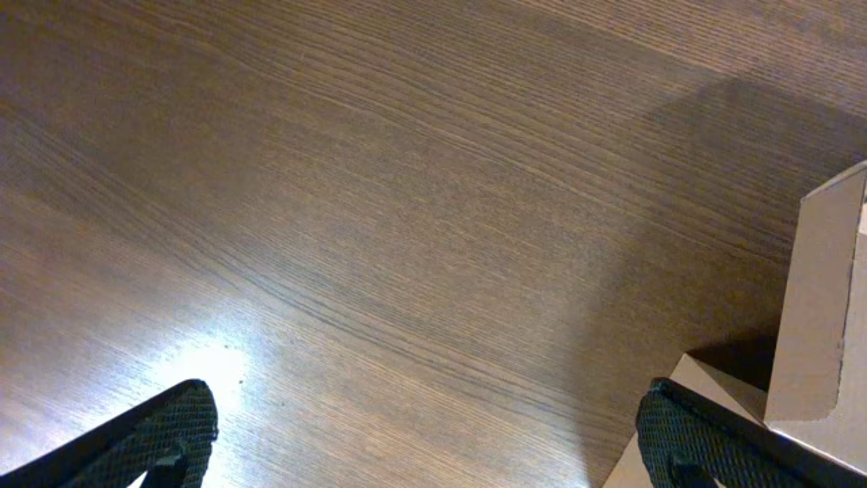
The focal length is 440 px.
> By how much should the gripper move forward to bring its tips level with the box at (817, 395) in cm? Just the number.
7.0
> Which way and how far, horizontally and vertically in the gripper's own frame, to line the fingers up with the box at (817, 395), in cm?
right: 16.6 / down: 6.8
